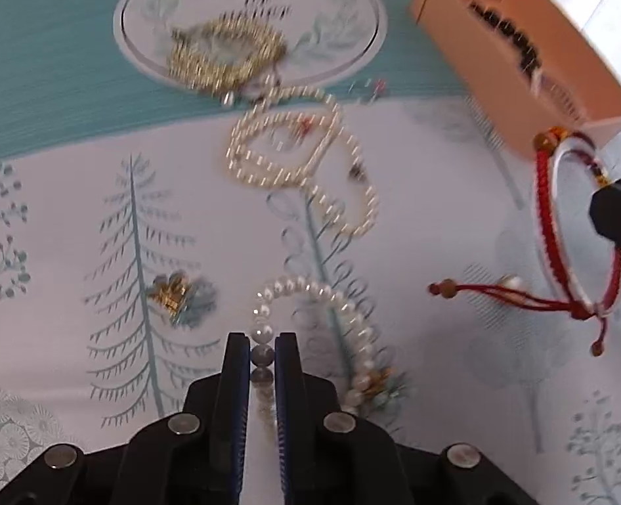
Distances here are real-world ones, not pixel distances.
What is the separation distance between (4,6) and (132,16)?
0.501 ft

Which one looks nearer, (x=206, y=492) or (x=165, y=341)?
(x=206, y=492)

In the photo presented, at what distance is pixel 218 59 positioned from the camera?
23.2 cm

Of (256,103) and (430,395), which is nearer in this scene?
(430,395)

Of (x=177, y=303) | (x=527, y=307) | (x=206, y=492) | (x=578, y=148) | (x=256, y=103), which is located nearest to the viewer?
(x=206, y=492)

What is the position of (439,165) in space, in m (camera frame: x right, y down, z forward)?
(0.076, -0.050, 0.224)

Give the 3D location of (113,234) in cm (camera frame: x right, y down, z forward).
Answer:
(-9.8, -0.9, 18.4)

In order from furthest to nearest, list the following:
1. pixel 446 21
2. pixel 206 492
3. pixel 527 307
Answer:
pixel 446 21 → pixel 527 307 → pixel 206 492

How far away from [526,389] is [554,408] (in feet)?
0.083

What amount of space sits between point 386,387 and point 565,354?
0.115m

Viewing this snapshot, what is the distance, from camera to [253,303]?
0.182 metres

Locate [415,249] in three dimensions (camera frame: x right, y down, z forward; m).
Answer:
(0.054, -0.001, 0.203)

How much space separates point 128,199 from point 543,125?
24.1 centimetres

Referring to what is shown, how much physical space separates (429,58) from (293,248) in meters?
0.179

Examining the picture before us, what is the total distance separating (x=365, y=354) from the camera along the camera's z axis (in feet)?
0.589

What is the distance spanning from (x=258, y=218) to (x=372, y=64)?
137mm

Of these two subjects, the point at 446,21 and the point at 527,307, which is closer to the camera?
the point at 527,307

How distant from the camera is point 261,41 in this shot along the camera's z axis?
237mm

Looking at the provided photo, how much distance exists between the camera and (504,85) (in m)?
0.218

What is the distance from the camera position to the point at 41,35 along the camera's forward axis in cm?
22.6

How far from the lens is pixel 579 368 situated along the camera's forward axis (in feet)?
0.635

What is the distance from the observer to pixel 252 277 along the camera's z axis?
187 mm

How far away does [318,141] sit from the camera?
0.218 meters
